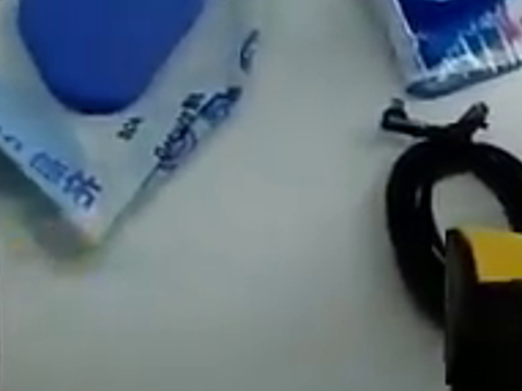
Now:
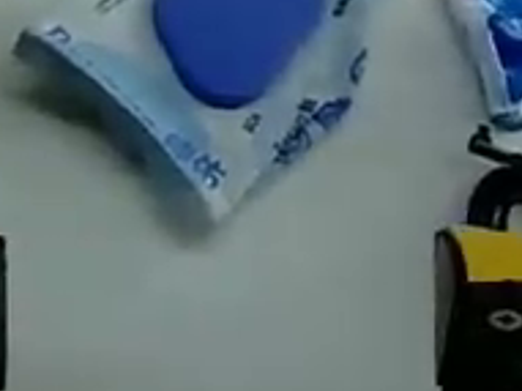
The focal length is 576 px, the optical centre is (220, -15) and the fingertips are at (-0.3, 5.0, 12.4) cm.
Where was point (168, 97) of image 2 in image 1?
[36, 112]
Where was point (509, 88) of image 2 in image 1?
[423, 53]
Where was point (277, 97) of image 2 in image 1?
[158, 96]
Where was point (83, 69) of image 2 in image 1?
out of view
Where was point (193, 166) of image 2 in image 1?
[65, 186]
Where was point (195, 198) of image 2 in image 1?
[66, 222]
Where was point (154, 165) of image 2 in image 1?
[23, 190]
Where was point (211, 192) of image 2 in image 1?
[86, 212]
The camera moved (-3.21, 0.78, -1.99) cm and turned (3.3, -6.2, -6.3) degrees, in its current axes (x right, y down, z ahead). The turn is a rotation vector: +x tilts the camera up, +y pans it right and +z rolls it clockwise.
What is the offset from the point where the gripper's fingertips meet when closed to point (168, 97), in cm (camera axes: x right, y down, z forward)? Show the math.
Match in image 1: (36, 112)
Lens distortion: too large to triangulate
Depth by eye ≈ 23.5 cm
Right of the camera = (x − centre x) × depth / focal length = (168 − 220) × 23.5 / 576 = -2.1 cm
Down from the camera = (y − centre y) × depth / focal length = (97 − (-15)) × 23.5 / 576 = 4.6 cm
From the fingertips = (right, down, depth) − fingertips = (-2.1, 4.6, 23.5) − (-0.3, 5.0, 12.4) = (-1.8, -0.4, 11.1) cm
Between the fingers? no
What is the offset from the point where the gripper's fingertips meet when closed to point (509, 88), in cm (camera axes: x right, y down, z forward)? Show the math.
Match in image 1: (423, 53)
Lens distortion: too large to triangulate
Depth by eye ≈ 31.0 cm
Right of the camera ≈ 17.3 cm
Down from the camera ≈ 6.2 cm
From the fingertips = (right, down, depth) − fingertips = (17.3, 6.2, 31.0) − (-0.3, 5.0, 12.4) = (17.6, 1.2, 18.6) cm
Between the fingers? no
